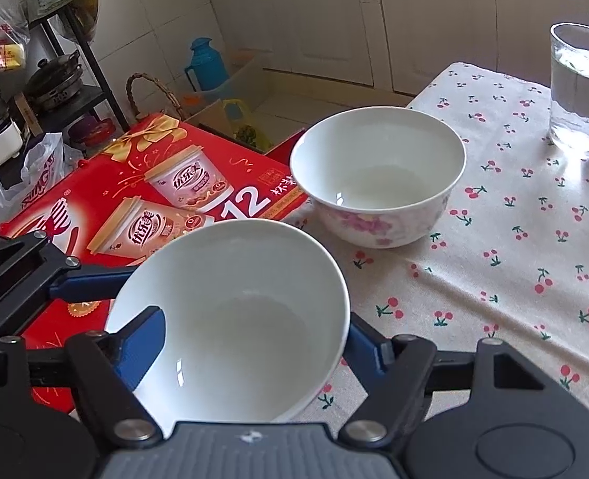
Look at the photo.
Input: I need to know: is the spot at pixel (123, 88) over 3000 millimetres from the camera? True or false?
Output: False
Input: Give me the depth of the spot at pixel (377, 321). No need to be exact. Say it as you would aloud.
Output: Two hundred nineteen millimetres
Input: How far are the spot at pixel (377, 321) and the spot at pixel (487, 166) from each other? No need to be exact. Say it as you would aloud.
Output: One hundred sixty-two millimetres
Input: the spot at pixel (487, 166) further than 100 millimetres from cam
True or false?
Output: True
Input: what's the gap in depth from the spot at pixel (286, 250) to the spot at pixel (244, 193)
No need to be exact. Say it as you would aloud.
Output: One hundred ninety-five millimetres
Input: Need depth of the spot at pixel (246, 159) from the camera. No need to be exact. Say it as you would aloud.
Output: Three hundred ninety-seven millimetres
